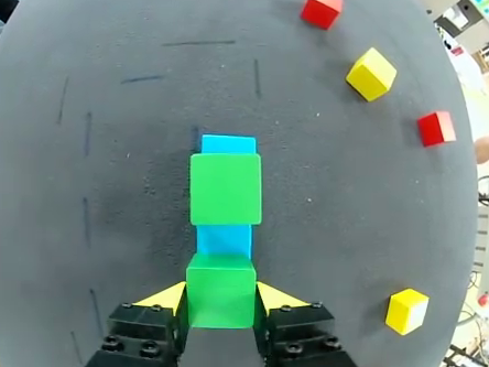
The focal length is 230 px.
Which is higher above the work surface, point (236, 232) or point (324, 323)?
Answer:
point (324, 323)
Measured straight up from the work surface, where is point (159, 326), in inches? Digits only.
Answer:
3.4
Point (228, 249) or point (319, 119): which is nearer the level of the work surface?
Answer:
point (319, 119)
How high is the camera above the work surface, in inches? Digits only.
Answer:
6.1
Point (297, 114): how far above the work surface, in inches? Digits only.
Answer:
0.0
